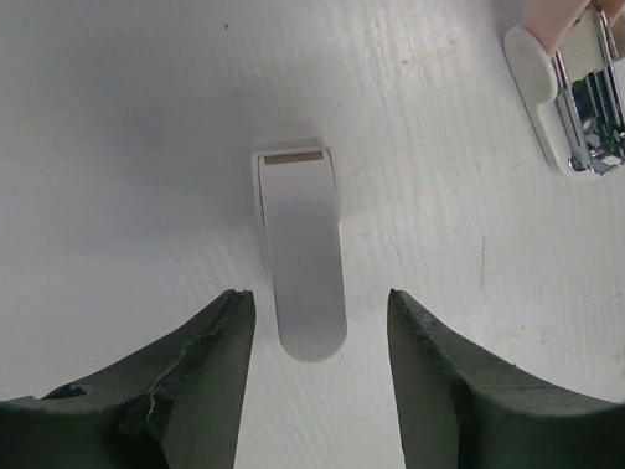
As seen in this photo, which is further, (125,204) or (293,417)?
(293,417)

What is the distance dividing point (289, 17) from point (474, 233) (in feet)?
0.340

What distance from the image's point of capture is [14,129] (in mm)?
158

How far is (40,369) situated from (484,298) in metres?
0.185

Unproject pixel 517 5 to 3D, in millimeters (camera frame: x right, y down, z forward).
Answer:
(66, -74, 155)

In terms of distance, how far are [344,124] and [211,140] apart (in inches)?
1.78

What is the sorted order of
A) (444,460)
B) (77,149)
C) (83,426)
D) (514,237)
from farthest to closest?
(514,237) > (77,149) > (444,460) > (83,426)

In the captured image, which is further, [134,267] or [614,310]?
[614,310]

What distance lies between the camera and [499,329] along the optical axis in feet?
0.683

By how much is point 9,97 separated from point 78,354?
0.101 m

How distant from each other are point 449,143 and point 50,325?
166mm

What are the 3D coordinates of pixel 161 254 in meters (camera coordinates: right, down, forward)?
(-0.056, 0.008, 0.181)

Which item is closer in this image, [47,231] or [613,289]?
[47,231]

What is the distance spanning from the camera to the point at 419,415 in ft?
0.312

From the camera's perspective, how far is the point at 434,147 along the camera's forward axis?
0.172 meters

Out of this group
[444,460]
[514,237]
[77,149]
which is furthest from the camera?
[514,237]

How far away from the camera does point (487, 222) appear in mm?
186

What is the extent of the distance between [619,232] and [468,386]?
157mm

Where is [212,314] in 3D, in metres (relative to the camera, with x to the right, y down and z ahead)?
(-0.024, 0.020, 0.119)

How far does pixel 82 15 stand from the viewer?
5.77 inches

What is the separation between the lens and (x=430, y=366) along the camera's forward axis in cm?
8.6

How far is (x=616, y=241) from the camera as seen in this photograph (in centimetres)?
19.5

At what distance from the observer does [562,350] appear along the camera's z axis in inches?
8.51
